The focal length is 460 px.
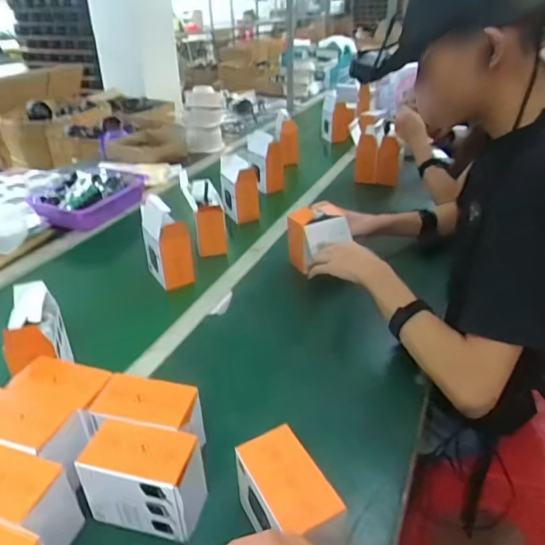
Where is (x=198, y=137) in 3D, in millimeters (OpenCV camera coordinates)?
(-281, -516, 1752)

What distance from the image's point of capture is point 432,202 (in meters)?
1.257

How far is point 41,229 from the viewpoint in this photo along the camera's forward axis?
114.3cm

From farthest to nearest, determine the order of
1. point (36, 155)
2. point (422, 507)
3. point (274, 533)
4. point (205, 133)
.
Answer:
point (36, 155) → point (205, 133) → point (422, 507) → point (274, 533)

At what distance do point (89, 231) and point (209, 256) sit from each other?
1.233ft

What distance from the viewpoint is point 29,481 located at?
0.456 m

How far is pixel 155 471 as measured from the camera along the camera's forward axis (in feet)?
1.549

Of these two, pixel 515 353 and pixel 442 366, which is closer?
pixel 515 353

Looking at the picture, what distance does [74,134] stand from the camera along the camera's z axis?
237.1 centimetres

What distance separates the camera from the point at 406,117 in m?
1.217

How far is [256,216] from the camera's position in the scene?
1.169 metres

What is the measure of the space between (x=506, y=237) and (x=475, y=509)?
0.587 metres

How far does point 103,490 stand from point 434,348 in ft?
1.496

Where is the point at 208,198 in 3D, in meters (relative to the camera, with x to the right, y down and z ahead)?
(-0.152, -0.177, 1.094)

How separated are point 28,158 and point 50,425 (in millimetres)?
2446

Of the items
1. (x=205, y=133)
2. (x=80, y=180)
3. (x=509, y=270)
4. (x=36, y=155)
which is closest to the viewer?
(x=509, y=270)

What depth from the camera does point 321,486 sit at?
44.1 cm

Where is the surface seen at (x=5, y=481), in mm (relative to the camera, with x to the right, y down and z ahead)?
(-264, 206, 455)

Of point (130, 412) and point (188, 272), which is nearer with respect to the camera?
point (130, 412)

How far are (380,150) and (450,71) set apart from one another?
0.700 m

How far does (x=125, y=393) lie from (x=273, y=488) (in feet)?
0.710

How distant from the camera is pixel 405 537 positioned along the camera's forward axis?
0.999m
